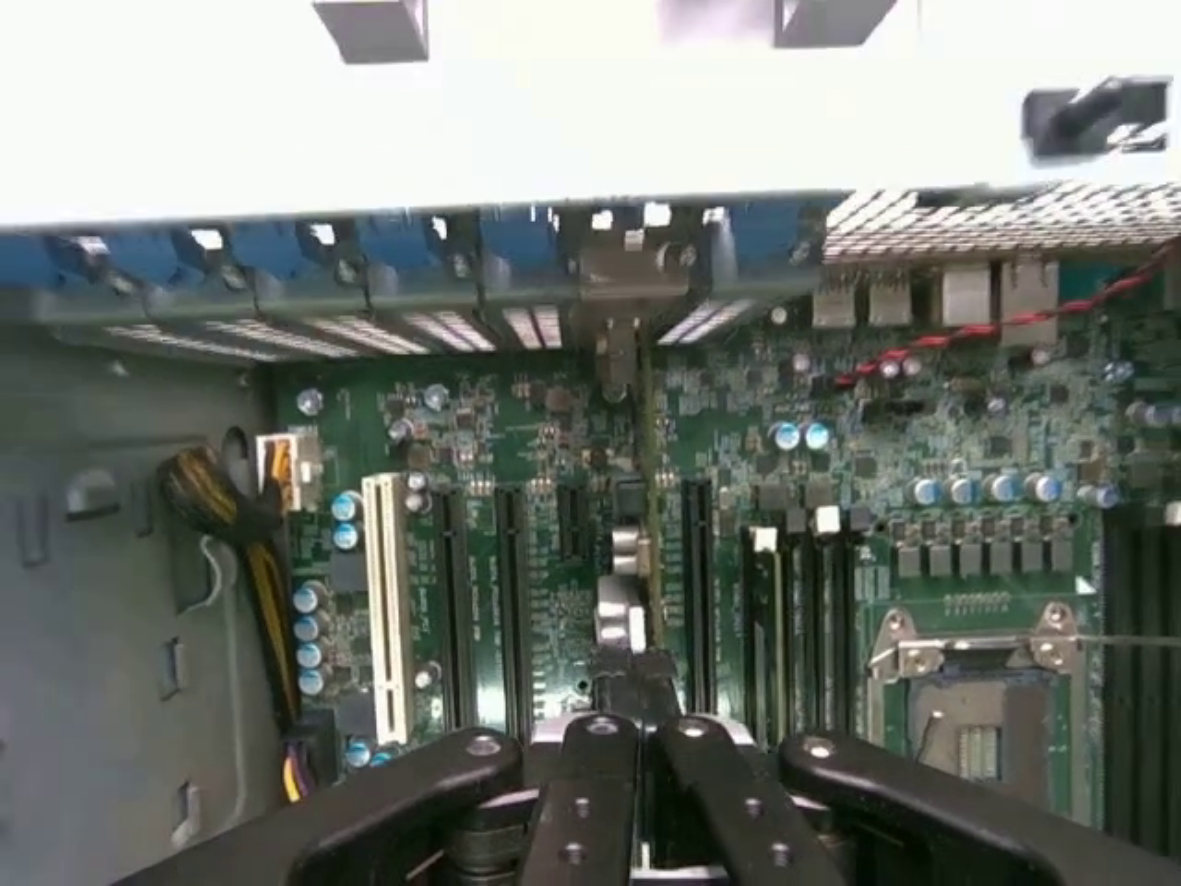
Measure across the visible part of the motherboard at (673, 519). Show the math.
Real size ~ 26.2 cm
Edge pixels: (325, 494), (1100, 551)
Size in the image = sqrt((1100 - 325)**2 + (551 - 494)**2) = 777 px
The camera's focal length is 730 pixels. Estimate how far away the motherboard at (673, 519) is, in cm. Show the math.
Depth = focal length * real size / size in the image = 730 * 26.2 / 777 = 24.6 cm
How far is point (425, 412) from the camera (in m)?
0.24
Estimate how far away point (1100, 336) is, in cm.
24.3
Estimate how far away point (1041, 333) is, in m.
0.21
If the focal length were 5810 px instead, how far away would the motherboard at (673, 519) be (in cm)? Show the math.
Depth = focal length * real size / size in the image = 5810 * 26.2 / 777 = 195.9 cm
